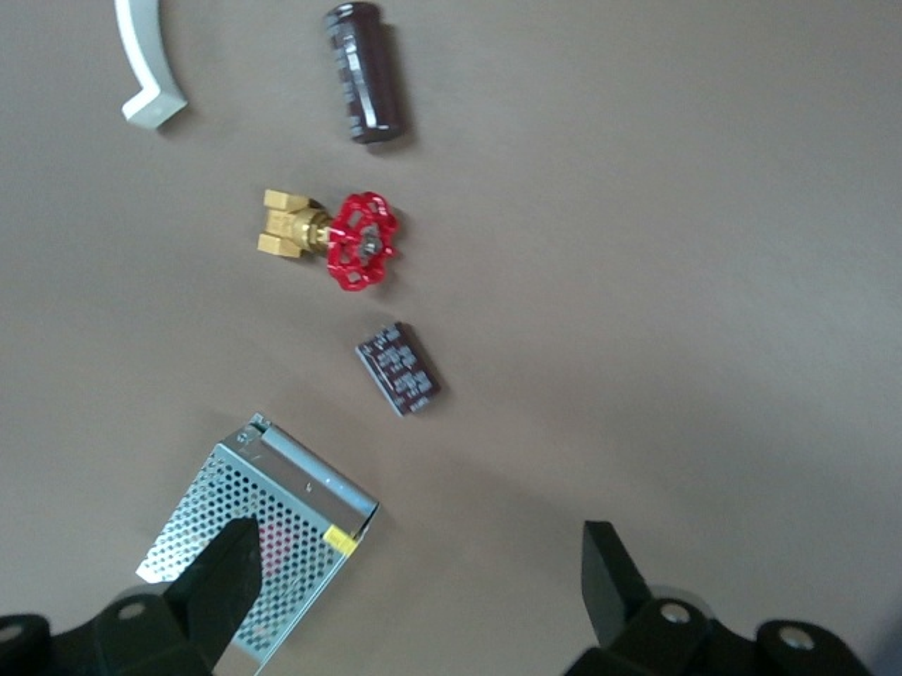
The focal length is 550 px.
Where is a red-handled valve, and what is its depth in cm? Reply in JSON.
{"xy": [361, 231], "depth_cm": 27.0}
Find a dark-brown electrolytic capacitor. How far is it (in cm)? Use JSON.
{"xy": [355, 28], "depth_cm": 26.6}
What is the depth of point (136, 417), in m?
0.36
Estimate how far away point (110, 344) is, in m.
0.35
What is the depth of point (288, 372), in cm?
33.5
